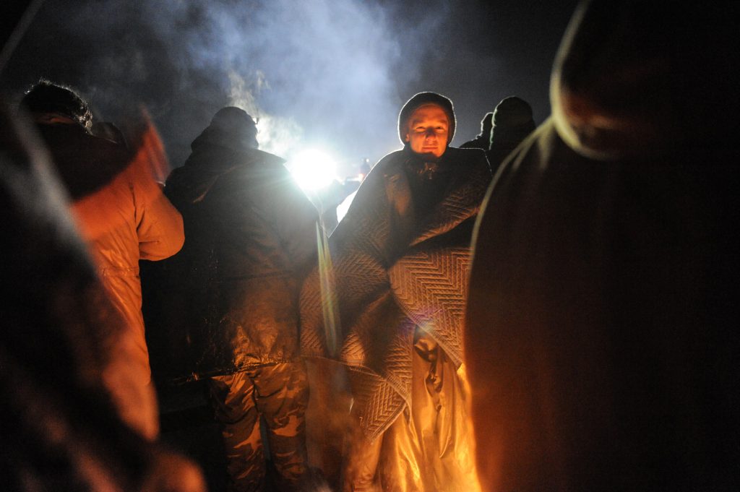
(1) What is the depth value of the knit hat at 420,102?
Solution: 1.53 m
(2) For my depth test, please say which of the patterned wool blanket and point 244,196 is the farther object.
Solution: point 244,196
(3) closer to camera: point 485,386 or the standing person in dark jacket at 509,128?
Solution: point 485,386
